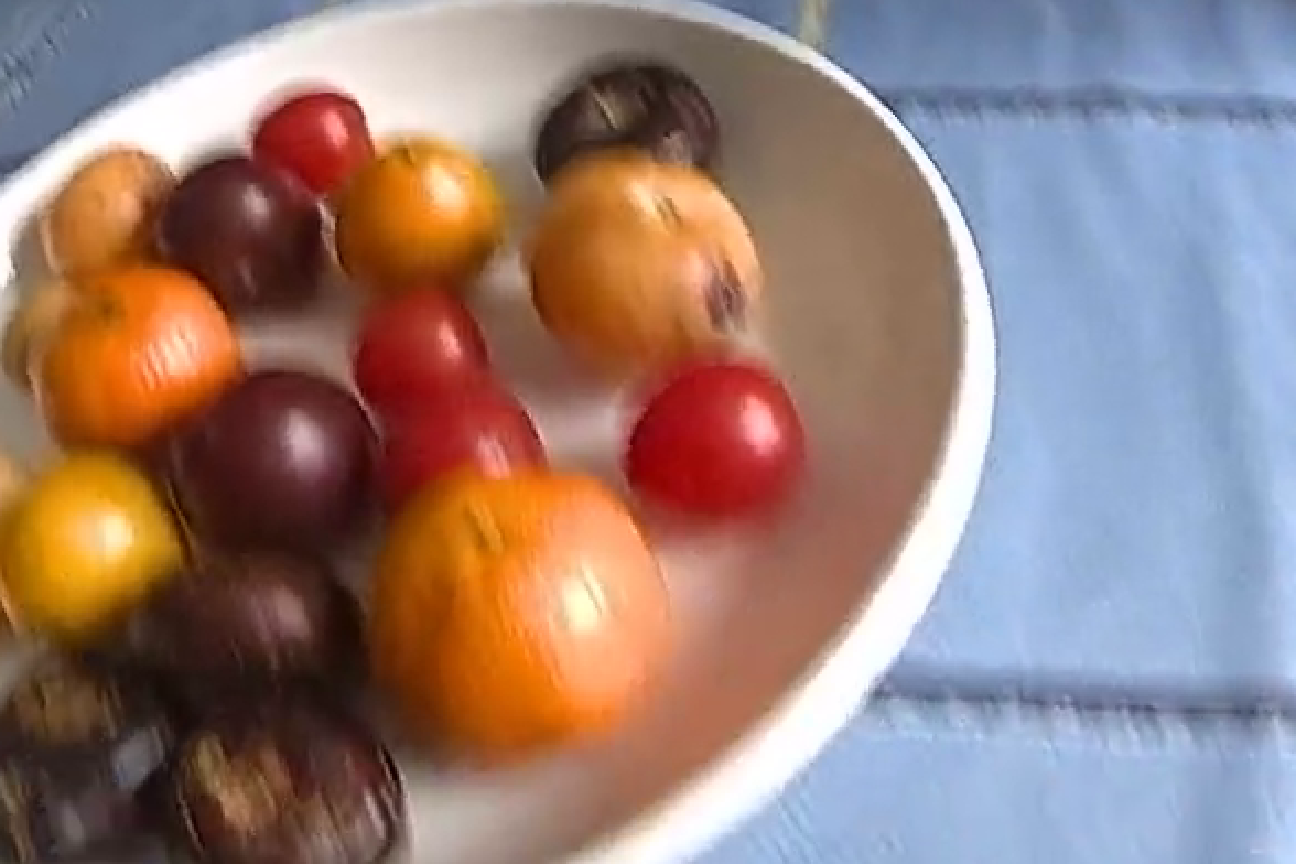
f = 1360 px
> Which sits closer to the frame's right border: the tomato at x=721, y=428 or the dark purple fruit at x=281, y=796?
the tomato
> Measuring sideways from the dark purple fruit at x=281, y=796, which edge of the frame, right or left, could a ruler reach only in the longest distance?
right
